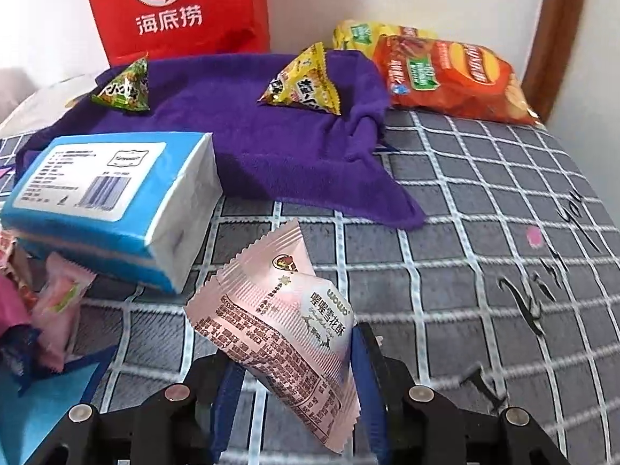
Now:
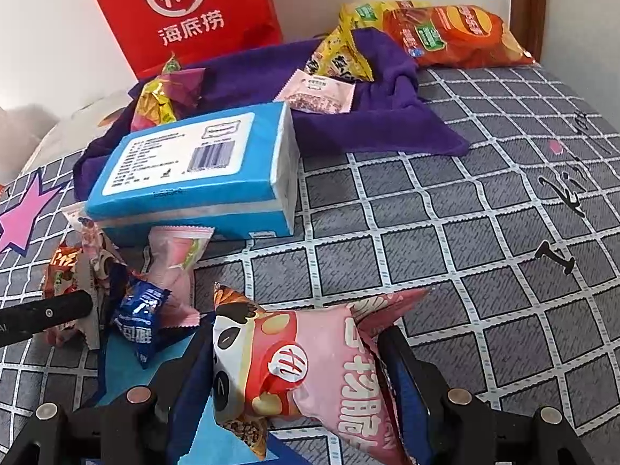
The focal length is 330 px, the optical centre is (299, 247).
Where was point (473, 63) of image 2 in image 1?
[466, 113]
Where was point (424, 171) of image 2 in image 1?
[356, 244]
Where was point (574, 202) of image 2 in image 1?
[535, 315]
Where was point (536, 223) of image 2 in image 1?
[475, 339]
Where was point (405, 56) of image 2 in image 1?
[383, 93]
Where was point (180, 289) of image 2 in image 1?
[52, 330]
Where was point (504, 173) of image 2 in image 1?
[455, 266]
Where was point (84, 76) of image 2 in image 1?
[68, 49]
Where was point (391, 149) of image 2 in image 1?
[327, 207]
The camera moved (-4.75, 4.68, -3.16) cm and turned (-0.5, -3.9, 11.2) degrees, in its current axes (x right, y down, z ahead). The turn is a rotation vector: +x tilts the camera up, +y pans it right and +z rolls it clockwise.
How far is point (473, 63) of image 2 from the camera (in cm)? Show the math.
Match in image 1: (466, 113)
Lens distortion: too large to triangulate
Estimated depth ~ 32.3 cm
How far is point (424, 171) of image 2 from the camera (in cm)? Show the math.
Match in image 1: (356, 244)
Lens distortion: too large to triangulate
Estimated depth ~ 23.9 cm
